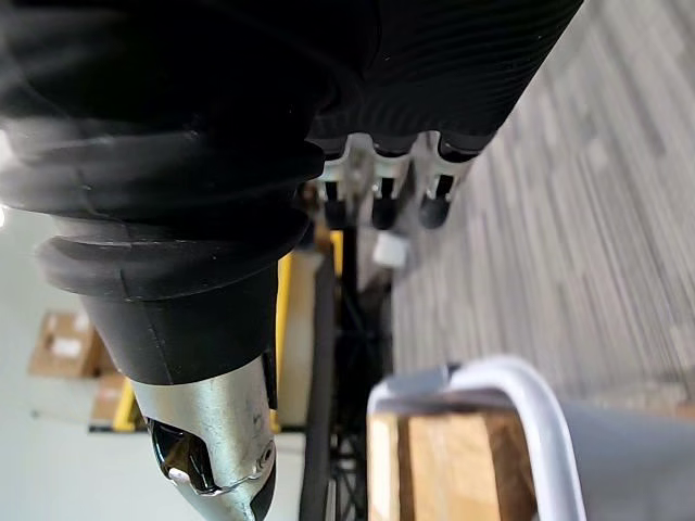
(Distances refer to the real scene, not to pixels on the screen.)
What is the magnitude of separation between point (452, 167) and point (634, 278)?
0.697 meters

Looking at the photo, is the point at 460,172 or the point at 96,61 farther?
the point at 460,172

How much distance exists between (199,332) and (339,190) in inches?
3.91

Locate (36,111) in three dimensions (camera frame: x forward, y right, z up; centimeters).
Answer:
(4.3, -4.1, 2.2)

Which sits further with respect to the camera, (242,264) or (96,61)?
(242,264)

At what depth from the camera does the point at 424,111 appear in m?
0.079

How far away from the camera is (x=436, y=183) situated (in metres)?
0.149

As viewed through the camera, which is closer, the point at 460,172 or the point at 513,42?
the point at 513,42

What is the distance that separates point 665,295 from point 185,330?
0.773 m

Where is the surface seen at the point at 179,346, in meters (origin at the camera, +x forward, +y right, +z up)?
(0.067, -0.032, -0.015)

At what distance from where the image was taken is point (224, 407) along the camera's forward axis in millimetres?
77

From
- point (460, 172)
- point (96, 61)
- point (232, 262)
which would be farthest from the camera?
point (460, 172)

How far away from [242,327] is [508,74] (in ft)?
0.263

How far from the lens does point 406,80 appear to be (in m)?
0.069

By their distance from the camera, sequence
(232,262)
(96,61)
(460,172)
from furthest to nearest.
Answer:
(460,172)
(232,262)
(96,61)

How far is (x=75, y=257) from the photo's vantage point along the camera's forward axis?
0.056m

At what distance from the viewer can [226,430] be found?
8.0 cm

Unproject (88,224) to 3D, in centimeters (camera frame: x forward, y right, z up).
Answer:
(5.5, -4.2, 0.9)

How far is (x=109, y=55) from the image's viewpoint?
0.130 ft

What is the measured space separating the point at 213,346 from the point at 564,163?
95.9 centimetres

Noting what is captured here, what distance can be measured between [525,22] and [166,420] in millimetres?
111

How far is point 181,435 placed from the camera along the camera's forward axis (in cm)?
7.7

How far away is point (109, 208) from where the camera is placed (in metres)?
0.050
